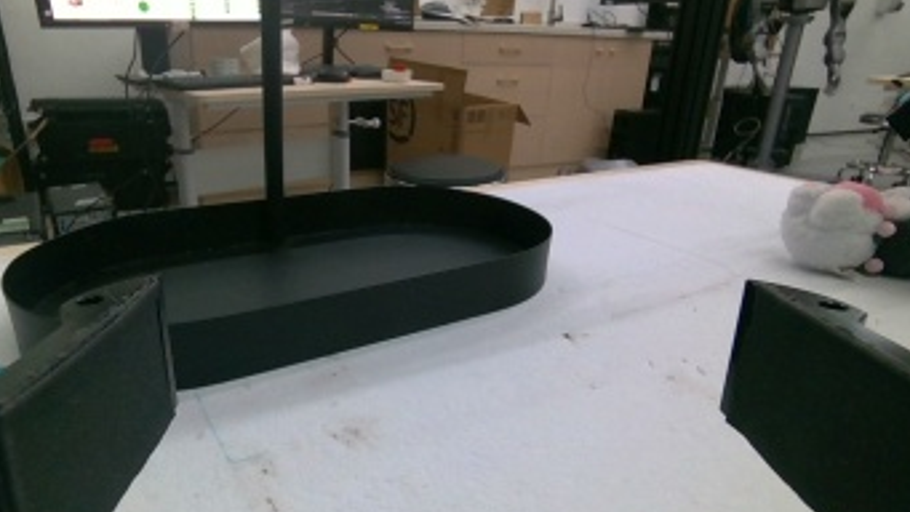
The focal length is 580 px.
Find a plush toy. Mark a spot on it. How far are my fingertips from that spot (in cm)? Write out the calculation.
Where the fingertips would meet: pixel (439, 307), depth ≈ 11.4 cm
Plush toy: pixel (836, 222), depth ≈ 35.1 cm
Ahead = object depth - fingertip depth = 35.1 - 11.4 = 23.7 cm
Right of the fingertips ≈ 26.3 cm
Down from the fingertips ≈ -3.6 cm
Total distance = √(ahead² + right² + down²) = √(23.7² + 26.3² + (-3.6)²) = 35.6 cm
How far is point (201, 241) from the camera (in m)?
0.364
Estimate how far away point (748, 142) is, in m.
3.413
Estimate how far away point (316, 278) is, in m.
0.342
